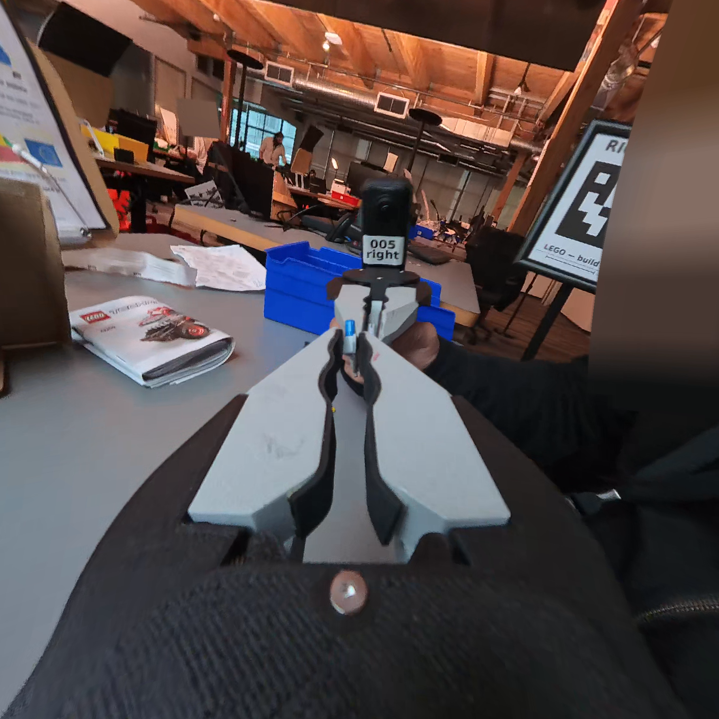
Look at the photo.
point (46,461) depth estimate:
0.200 m
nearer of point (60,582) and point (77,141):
point (60,582)
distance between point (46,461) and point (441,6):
4.656 m
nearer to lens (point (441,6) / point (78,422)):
point (78,422)
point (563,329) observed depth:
4.574 m
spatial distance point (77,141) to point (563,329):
5.226 m
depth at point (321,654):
0.043 m
